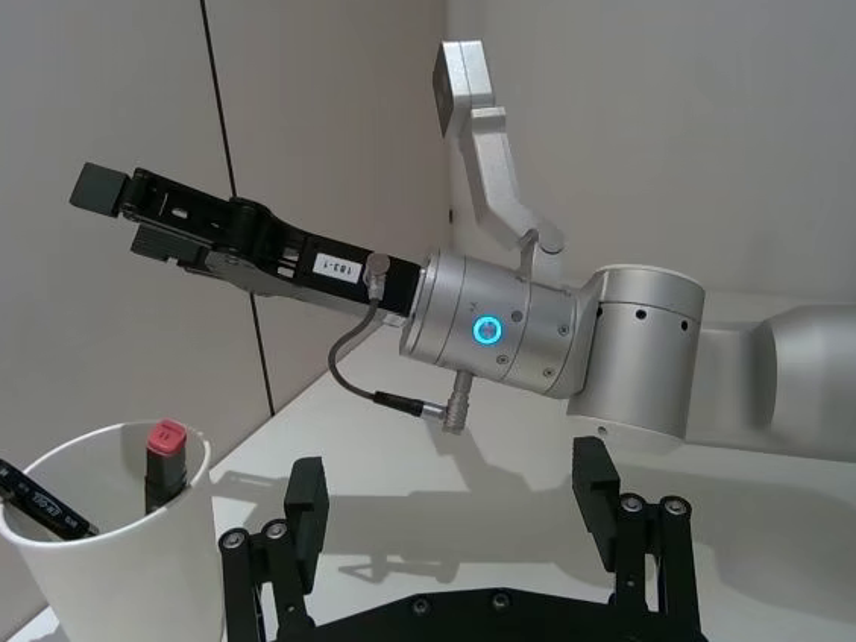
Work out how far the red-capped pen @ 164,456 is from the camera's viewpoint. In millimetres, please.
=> 236 mm
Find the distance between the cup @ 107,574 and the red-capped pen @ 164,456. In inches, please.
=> 2.3 in
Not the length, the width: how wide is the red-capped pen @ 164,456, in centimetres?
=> 1.5 cm
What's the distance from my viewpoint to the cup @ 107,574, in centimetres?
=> 24.2 cm
